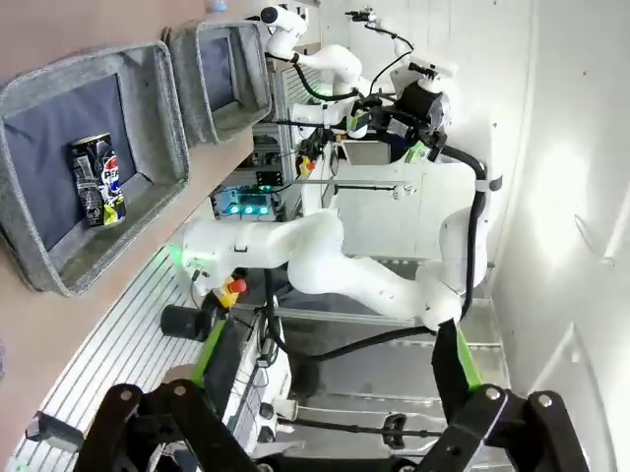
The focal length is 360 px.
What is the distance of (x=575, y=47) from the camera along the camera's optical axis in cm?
207.6

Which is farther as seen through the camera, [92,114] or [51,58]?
[92,114]

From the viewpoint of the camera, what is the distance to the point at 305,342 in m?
3.623

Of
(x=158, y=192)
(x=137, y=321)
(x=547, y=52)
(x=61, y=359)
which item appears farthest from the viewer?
(x=547, y=52)

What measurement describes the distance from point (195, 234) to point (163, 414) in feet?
2.727

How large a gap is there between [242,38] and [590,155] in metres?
2.583

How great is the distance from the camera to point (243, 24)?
25.53 inches

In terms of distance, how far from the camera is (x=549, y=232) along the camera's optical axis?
2.728 meters

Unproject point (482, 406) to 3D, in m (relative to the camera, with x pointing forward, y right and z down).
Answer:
(0.087, 0.046, 0.047)

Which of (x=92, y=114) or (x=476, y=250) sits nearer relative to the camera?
(x=92, y=114)

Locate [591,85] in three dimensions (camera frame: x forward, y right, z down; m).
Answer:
(1.953, 2.043, -1.179)

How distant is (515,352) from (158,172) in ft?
12.114

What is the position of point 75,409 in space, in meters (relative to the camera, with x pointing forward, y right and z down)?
(0.488, -0.445, 0.306)

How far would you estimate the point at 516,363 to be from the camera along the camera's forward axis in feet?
10.152

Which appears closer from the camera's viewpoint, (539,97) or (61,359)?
(61,359)

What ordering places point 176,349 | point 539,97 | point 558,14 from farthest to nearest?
point 539,97
point 558,14
point 176,349

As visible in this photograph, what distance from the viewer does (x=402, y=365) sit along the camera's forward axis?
340.4 cm

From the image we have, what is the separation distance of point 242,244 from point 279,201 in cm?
168.2

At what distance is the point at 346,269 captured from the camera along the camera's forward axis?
0.798 meters

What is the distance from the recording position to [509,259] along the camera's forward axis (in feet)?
12.072

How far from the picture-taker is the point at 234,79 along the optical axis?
29.51 inches

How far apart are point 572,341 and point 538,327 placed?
59.6 cm

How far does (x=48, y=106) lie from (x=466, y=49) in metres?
3.588
